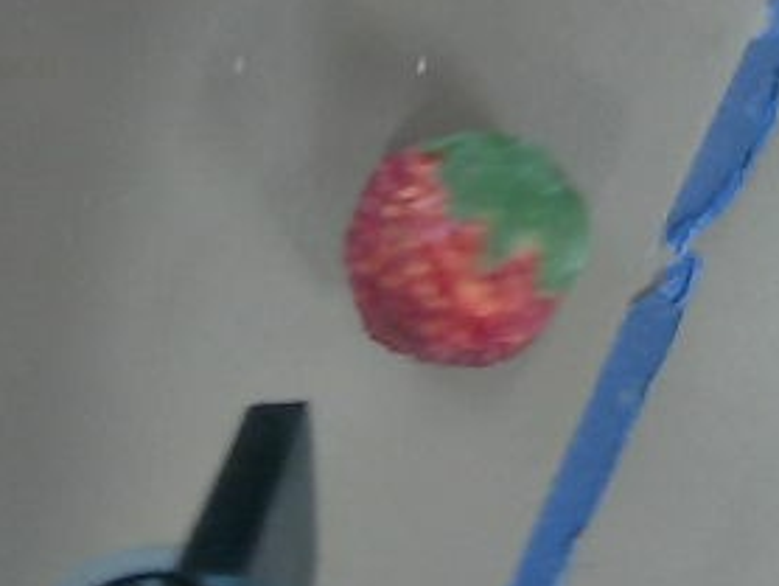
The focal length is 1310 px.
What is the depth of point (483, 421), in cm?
21.5
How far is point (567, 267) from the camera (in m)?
0.194
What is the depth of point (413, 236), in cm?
18.3
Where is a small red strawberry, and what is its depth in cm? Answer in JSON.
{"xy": [466, 245], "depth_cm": 18.3}
